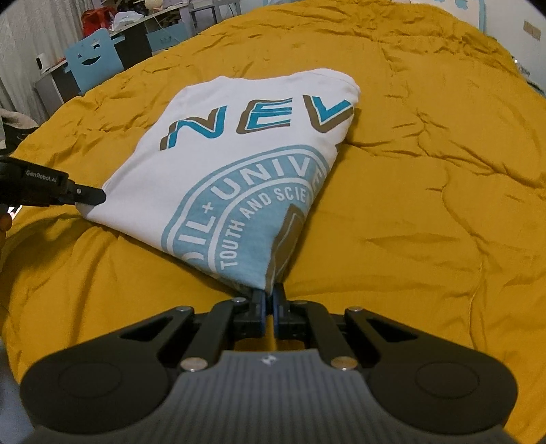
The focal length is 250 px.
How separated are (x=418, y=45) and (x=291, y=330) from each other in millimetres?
918

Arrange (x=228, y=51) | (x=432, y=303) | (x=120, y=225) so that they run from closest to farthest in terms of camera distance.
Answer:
(x=432, y=303) < (x=120, y=225) < (x=228, y=51)

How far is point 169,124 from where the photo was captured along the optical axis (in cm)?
22.2

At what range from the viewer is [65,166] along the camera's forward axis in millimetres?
301

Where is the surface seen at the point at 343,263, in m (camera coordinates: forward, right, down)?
(0.164, 0.049, 0.021)

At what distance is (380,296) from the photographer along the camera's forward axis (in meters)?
0.146

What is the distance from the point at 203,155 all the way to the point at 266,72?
13.76 inches

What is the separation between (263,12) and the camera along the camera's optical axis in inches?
32.85

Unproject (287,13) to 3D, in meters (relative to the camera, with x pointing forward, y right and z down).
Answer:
(0.836, 0.076, -0.981)

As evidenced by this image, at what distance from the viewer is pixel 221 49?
0.619m

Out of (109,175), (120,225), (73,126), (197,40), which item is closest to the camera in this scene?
(120,225)

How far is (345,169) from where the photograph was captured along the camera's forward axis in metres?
0.220

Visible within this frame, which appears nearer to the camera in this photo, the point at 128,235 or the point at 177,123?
the point at 128,235

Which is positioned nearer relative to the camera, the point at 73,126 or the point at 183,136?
the point at 183,136

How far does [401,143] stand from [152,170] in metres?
0.246

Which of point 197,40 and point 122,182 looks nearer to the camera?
point 122,182

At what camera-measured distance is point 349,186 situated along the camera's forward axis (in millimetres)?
207

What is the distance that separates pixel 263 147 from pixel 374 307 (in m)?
0.126

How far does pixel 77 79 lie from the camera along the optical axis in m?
1.165

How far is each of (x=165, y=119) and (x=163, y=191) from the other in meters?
0.127

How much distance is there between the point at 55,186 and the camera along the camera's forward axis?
0.168 m

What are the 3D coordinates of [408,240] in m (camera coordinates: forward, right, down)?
(0.167, 0.101, 0.007)

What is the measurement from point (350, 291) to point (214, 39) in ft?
3.071
